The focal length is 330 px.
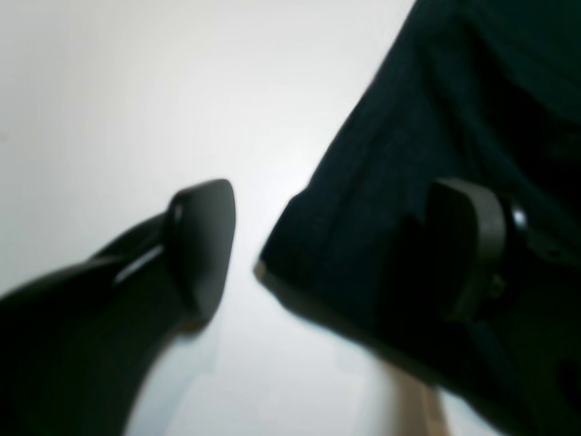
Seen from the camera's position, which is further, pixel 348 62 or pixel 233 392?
pixel 348 62

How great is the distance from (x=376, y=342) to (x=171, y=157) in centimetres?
10.1

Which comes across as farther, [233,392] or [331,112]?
[331,112]

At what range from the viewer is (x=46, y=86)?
134 mm

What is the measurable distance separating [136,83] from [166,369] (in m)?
0.11

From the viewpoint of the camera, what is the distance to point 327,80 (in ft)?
0.50

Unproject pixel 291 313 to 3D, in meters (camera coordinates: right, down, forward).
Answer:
(0.001, 0.033, 0.114)

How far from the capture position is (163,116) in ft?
0.44

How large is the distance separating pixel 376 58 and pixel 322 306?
124 mm

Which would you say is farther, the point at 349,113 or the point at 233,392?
the point at 349,113

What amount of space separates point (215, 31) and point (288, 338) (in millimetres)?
137

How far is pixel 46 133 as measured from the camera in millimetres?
126

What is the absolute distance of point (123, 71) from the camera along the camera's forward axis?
0.14 meters

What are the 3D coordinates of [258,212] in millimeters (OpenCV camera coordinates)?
(-11, -2, 125)

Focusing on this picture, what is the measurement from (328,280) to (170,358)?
0.06 meters

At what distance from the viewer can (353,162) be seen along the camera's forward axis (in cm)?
12.6

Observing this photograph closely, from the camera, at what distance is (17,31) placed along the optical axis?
0.14m

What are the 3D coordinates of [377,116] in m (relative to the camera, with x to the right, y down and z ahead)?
(0.037, -0.043, 0.136)

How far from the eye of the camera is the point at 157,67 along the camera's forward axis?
143 millimetres

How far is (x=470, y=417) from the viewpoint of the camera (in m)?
0.11

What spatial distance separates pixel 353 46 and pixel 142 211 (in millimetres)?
125
